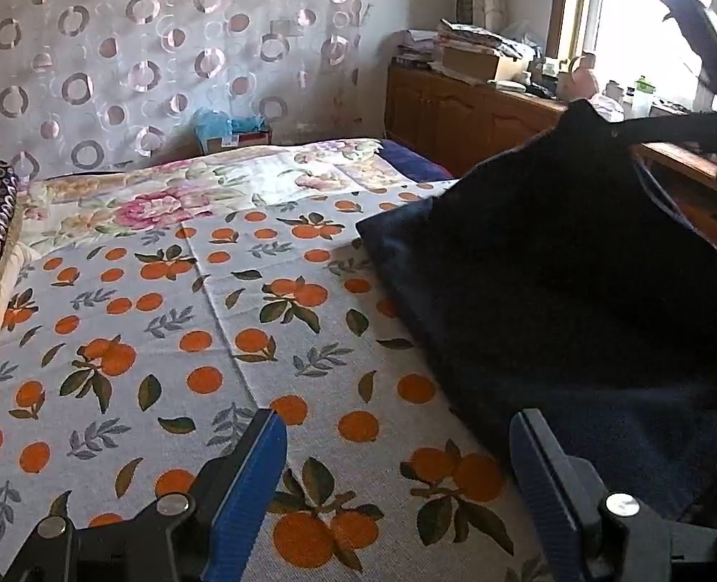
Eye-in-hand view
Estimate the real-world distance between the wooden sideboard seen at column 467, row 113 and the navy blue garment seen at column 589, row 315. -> Around 67.6in
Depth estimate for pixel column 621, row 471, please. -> Around 6.5in
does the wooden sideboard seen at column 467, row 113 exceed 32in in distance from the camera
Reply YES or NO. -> YES
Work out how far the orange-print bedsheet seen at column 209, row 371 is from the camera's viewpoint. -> Around 9.6in
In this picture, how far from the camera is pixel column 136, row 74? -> Around 63.1in
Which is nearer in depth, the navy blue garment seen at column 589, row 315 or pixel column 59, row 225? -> The navy blue garment seen at column 589, row 315
